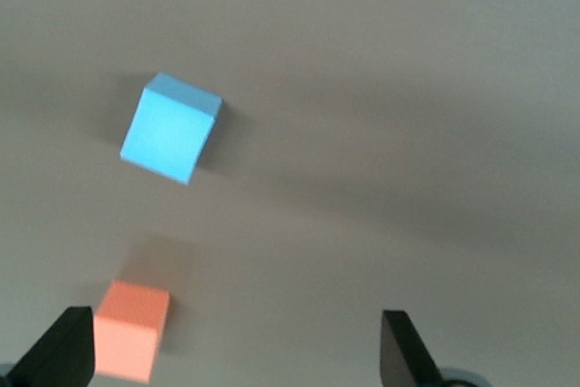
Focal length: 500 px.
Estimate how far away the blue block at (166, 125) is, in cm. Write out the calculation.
True size ≈ 5.9 cm
Edge pixels: (135, 113), (205, 141)
Size in the image = sqrt((205 - 135)^2 + (141 - 113)^2) = 75 px
Depth = focal length * true size / size in the image = 500 * 5.9 / 75 = 39.3 cm
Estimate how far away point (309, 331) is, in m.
0.530
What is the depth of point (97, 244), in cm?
49.5
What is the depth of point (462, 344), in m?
0.535
